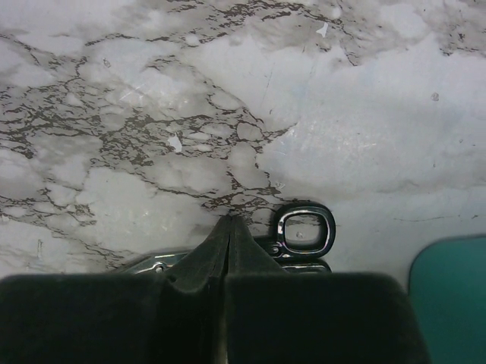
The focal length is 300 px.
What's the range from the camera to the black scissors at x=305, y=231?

Roughly 157 mm.

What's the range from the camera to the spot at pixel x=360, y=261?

Roughly 165 mm.

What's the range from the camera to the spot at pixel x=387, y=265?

Roughly 167 mm.

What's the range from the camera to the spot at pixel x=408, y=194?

Roughly 158 mm.

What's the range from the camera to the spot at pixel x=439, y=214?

Roughly 162 mm.

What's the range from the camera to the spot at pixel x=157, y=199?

Roughly 148 mm.

